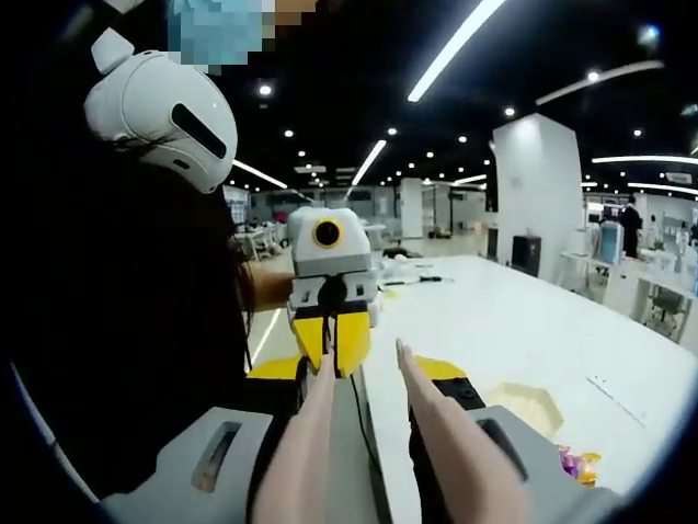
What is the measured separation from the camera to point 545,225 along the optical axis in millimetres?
2124

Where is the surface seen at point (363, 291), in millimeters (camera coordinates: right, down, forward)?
(13, 26, 207)

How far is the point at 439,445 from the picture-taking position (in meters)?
0.048

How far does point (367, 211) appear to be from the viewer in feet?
18.088

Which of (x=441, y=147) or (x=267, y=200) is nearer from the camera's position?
(x=441, y=147)

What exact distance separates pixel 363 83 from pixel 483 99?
5.325 ft

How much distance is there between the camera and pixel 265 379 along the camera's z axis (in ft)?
0.266

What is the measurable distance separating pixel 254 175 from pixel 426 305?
18.646ft

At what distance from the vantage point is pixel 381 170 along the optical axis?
16.983 feet

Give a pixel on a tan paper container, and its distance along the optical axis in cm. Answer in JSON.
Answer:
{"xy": [527, 405], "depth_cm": 31.5}

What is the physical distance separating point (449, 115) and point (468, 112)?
0.319 m

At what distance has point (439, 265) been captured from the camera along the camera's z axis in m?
1.619

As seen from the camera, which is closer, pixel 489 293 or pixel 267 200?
pixel 489 293

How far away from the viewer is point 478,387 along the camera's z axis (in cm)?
42.9

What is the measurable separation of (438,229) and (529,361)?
5187 millimetres

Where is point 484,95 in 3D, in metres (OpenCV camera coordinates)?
(1.749, -2.146, 2.038)

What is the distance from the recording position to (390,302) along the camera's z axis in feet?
3.302

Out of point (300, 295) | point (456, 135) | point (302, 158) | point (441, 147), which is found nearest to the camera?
point (300, 295)

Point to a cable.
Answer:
(428, 278)

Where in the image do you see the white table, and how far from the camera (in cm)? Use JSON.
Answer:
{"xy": [513, 317], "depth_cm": 72.4}
